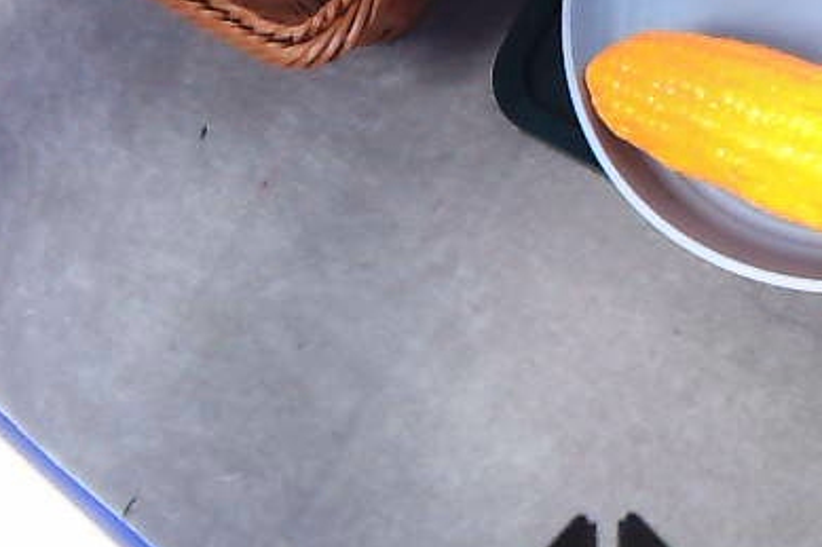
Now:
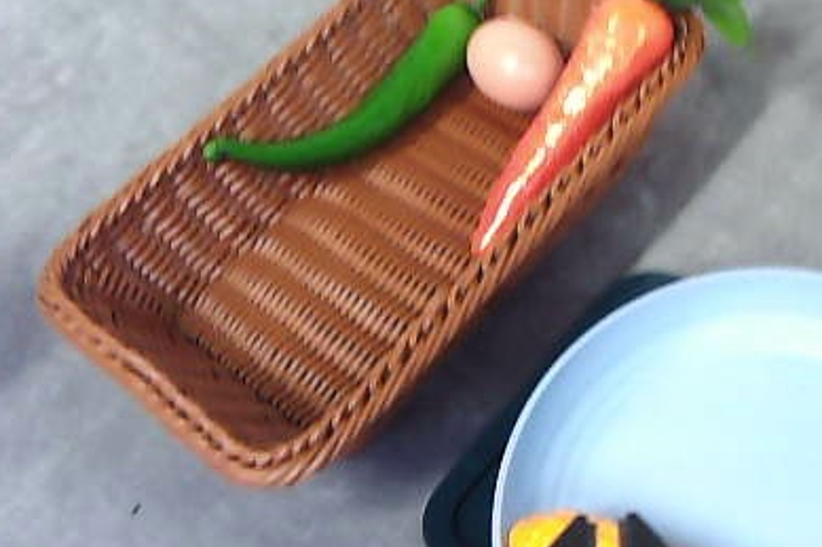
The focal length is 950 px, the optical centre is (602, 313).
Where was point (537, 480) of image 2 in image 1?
[609, 8]
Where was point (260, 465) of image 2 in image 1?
[298, 40]
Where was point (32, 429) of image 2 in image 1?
[81, 75]
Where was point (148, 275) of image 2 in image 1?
out of view
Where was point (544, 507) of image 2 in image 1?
[621, 35]
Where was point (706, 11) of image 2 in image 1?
out of view
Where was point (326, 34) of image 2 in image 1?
out of view
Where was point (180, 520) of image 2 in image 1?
[249, 135]
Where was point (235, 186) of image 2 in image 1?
out of view
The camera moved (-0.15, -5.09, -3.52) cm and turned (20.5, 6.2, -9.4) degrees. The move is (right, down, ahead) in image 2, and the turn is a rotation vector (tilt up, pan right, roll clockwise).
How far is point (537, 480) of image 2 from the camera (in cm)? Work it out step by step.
In image 1: (609, 8)
Lens distortion: small
Corrected for the turn = (609, 8) rotated by (-20.5, -6.2, 9.4) degrees = (528, 353)
Disparity in y = 353 - 480 = -127 px
Pixels from centre = 353 - 313 = 40 px
Depth = (focal length * move down - pixels from centre * move ahead) / disparity = (950 * (-5.09) - 40 * (-3.52)) / (-127) = (-4835.5 - (-140.8)) / (-127) = -4694.7 / (-127) = 37.0 cm
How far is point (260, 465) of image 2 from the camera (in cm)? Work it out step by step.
In image 1: (298, 40)
Lens distortion: small
Corrected for the turn = (298, 40) rotated by (-20.5, -6.2, 9.4) degrees = (218, 329)
Disparity in y = 329 - 465 = -136 px
Pixels from centre = 329 - 313 = 16 px
Depth = (focal length * move down - pixels from centre * move ahead) / disparity = (950 * (-5.09) - 16 * (-3.52)) / (-136) = (-4835.5 - (-56.32)) / (-136) = -4779.18 / (-136) = 35.1 cm
